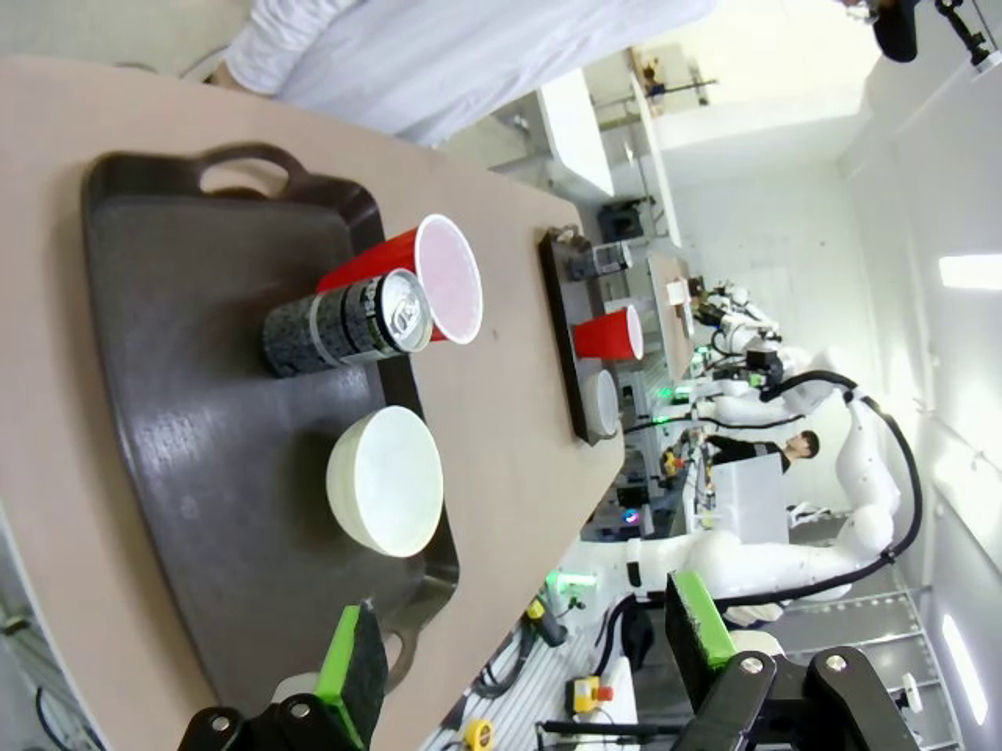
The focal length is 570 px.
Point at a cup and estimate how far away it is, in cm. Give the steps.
Location: (614, 335)
Opposite edges: (608, 315), (608, 359)
Size in the image = 359 - 315 = 44 px
Actual size ≈ 7.5 cm
Depth = focal length × actual size / size in the image = 570 × 7.5 / 44 = 97.2 cm
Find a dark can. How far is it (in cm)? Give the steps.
Location: (373, 319)
Opposite edges: (335, 290), (357, 364)
Size in the image = √((357 - 335)² + (364 - 290)²) = 77 px
Actual size ≈ 4.8 cm
Depth = focal length × actual size / size in the image = 570 × 4.8 / 77 = 35.5 cm
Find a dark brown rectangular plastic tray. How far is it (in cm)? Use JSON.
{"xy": [227, 445], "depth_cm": 35.3}
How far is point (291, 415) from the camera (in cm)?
40.9
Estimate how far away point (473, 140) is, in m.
2.49
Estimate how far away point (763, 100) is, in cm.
335.9
